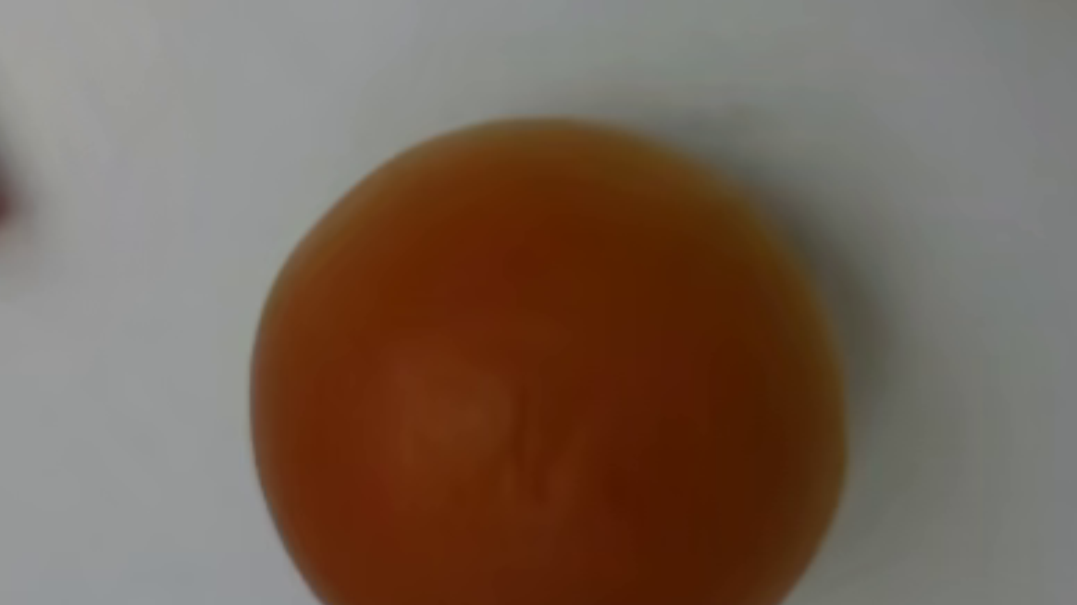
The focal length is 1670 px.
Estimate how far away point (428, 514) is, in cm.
16.3
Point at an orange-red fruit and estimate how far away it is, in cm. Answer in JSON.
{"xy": [548, 409], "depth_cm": 16.0}
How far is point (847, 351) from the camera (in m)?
0.207
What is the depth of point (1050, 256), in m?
0.202
